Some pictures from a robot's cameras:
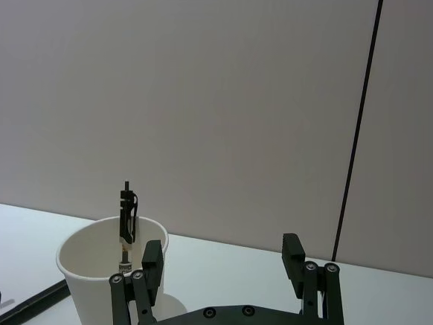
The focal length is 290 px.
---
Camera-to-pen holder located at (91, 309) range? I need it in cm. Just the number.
22.3
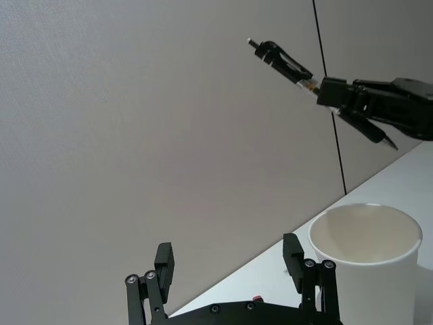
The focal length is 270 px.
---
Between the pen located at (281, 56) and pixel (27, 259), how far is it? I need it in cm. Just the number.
30.0
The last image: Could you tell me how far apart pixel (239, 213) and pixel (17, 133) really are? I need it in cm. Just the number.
27.7
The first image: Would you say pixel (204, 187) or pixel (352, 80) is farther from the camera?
pixel (204, 187)
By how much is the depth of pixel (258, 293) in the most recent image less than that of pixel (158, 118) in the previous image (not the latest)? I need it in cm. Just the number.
5.2
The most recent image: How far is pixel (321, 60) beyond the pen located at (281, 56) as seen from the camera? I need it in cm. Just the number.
26.3
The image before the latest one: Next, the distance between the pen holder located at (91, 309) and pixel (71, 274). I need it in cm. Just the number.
3.5
